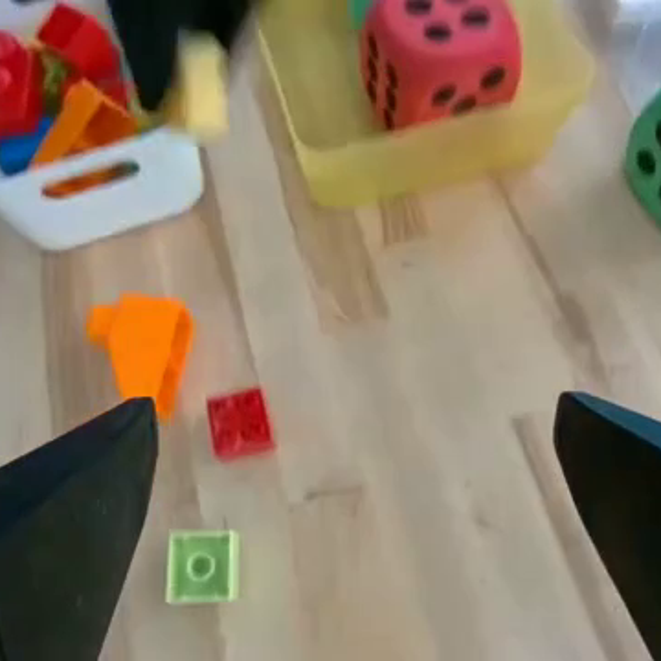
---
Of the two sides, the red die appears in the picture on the right.
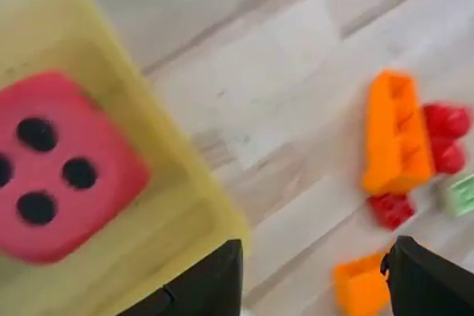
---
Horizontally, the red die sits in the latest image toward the left.
